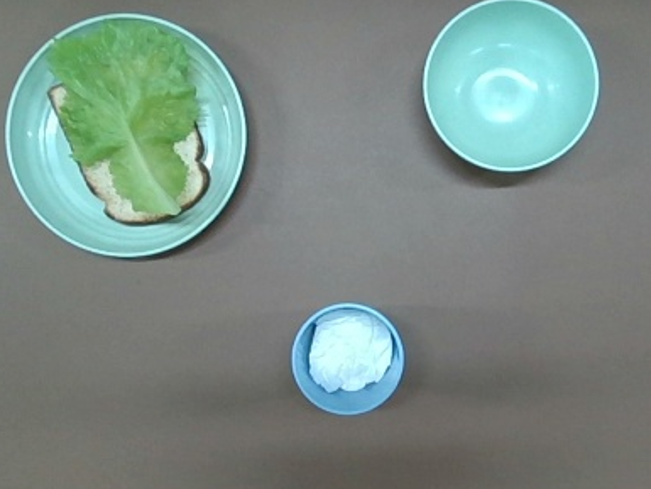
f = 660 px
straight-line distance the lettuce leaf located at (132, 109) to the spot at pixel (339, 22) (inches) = 7.3
